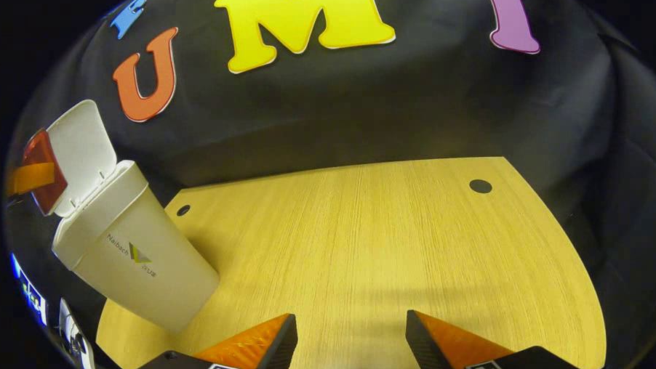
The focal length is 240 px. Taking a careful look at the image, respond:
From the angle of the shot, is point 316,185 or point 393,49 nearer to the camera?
point 393,49

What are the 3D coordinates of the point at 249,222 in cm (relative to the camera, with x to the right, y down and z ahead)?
(-19.2, 9.9, 53.5)

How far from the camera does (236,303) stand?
0.344 meters

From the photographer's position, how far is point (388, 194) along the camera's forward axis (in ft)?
1.697

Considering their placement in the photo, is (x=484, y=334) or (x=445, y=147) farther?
(x=445, y=147)

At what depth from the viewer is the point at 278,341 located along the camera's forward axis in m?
0.100

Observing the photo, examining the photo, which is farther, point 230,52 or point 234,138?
point 234,138

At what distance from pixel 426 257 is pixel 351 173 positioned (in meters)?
0.335

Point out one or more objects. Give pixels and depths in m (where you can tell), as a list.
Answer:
- bin [133,258]
- wooden table [380,250]: 0.391 m

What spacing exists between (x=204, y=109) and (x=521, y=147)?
85.8cm

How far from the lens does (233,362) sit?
72 mm

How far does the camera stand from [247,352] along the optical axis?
0.273ft

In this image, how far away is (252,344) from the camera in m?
0.093

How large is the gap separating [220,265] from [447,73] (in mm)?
673

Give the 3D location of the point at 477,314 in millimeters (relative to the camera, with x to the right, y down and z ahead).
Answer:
(216, 211, 238)

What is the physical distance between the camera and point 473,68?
38.1 cm

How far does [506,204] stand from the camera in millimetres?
405

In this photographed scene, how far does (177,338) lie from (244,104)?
0.590m
